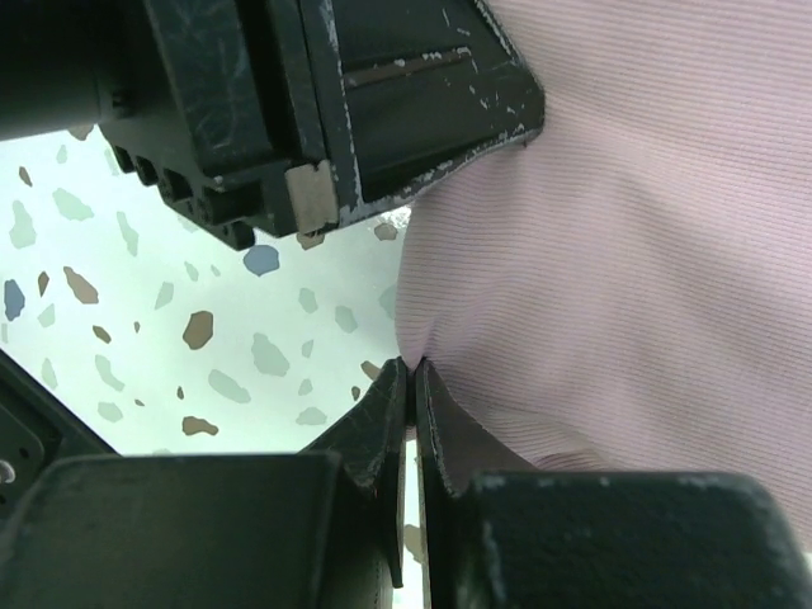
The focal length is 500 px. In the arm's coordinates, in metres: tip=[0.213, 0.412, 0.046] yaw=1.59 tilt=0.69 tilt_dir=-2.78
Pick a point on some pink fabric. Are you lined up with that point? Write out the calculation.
Pink fabric: at (604, 294)
Where the gripper would land if lowered straight down: (432, 347)
Error right in the picture ≈ 0.054 m
Error up in the picture ≈ 0.022 m
Picture right, in the arm's axes = (cos(yaw), sin(yaw)) = (cos(1.59), sin(1.59)) = (-0.019, 1.000)
Picture up, in the arm's axes = (-sin(yaw), cos(yaw)) = (-1.000, -0.019)
Move = error right × picture right + error up × picture up = 0.054 × (-0.019, 1.000) + 0.022 × (-1.000, -0.019) = (-0.023, 0.054) m
New position = tip + move = (0.213, 0.412) + (-0.023, 0.054) = (0.190, 0.466) m
Distance to move = √((-0.023)² + 0.054²) = 0.059 m
Lined up (within 0.02 m)? 0.059 ≥ 0.02, so no
